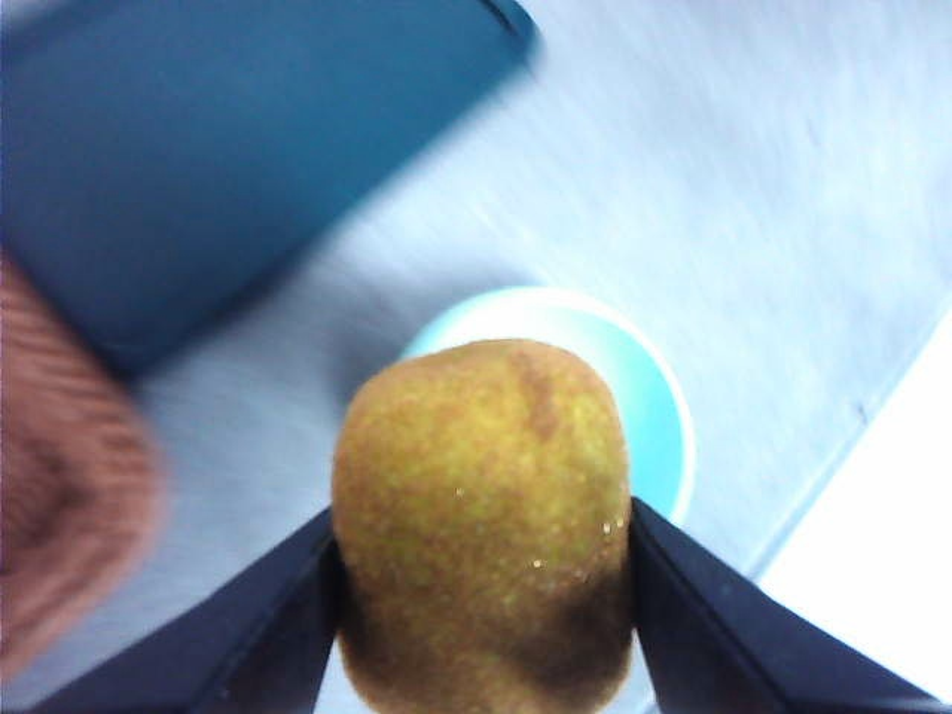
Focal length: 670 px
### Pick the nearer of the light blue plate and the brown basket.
The brown basket, I think.

